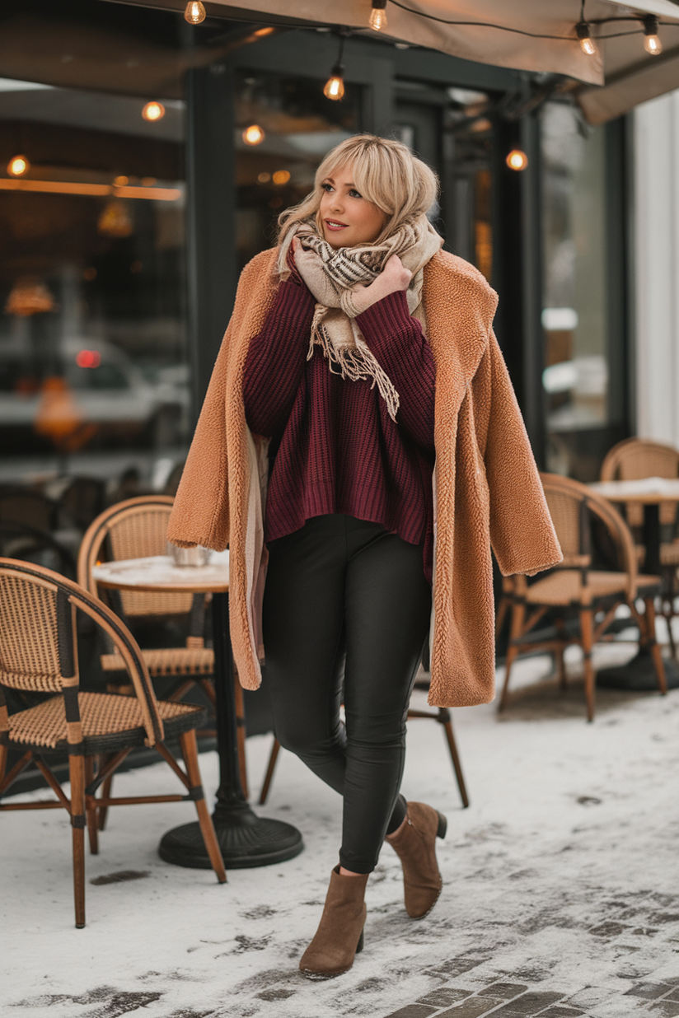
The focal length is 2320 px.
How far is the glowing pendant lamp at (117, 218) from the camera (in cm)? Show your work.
Edge pixels: (114, 199), (114, 237)
Physical size ≈ 14.6 cm
Apparent size = 237 − 199 = 38 px
Depth = focal length × physical size ÷ apparent size = 2320 × 14.6 ÷ 38 = 891.4 cm
